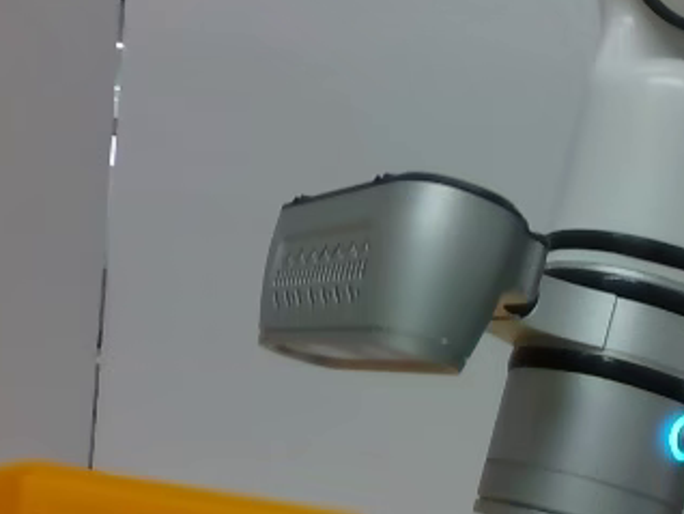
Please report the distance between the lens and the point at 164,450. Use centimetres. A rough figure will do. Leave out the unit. 92
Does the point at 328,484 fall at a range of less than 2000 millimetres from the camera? yes
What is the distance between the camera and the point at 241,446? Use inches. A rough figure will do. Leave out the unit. 36
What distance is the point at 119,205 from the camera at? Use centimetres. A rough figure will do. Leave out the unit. 93
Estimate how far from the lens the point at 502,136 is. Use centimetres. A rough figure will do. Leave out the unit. 87
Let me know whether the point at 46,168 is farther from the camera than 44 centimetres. yes
